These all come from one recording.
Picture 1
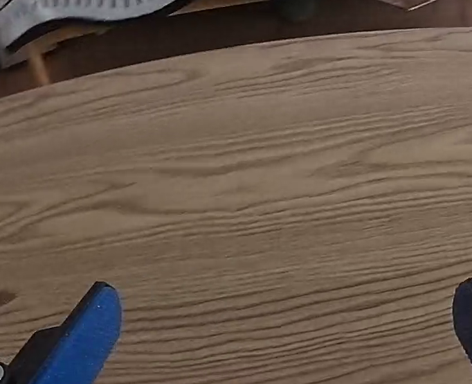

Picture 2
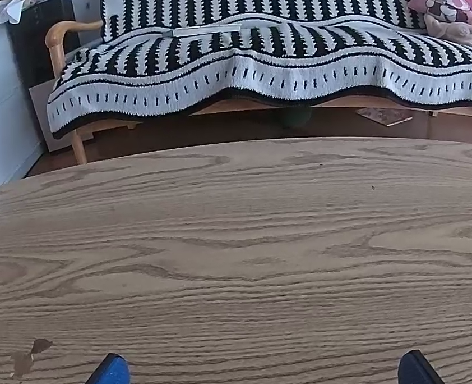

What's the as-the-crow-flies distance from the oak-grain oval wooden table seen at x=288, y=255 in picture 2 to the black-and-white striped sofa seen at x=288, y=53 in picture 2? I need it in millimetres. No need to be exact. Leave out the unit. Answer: 832
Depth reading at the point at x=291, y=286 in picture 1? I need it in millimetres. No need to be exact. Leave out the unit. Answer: 237
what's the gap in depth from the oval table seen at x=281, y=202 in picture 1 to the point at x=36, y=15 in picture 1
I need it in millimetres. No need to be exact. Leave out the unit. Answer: 683
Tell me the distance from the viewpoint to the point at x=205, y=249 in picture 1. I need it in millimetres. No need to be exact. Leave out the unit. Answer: 265
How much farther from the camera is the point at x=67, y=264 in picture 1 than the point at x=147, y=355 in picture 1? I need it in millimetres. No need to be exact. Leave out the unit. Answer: 53
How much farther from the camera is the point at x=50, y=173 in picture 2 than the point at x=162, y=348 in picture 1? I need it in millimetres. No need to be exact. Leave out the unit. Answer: 222
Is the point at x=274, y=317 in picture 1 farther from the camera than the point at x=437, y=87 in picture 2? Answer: nope
